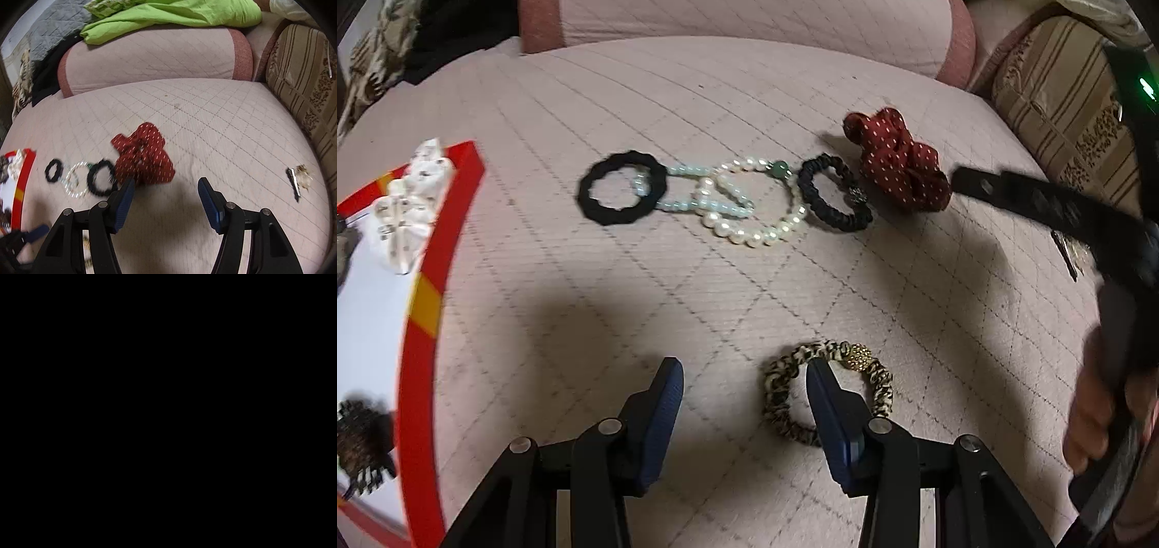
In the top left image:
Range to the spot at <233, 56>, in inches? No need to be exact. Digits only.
12
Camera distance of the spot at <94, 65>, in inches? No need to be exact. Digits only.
13
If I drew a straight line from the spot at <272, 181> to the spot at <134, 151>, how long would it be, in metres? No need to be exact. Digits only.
0.22
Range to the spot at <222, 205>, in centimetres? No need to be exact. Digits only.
8
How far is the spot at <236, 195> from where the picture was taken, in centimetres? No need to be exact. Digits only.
15
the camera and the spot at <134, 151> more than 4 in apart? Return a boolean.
True
